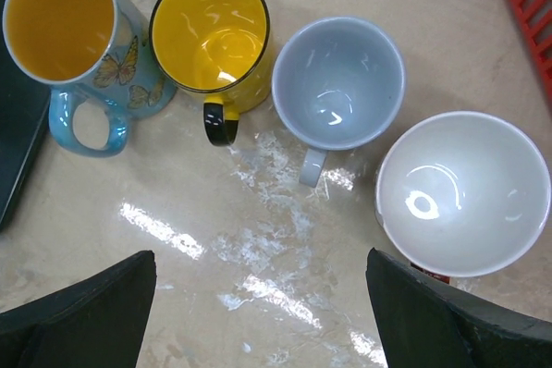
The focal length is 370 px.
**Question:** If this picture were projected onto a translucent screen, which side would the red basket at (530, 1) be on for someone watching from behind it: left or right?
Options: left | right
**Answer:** left

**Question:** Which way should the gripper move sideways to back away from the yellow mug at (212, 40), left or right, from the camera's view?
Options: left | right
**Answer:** right

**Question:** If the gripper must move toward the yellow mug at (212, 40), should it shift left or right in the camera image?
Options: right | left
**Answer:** left

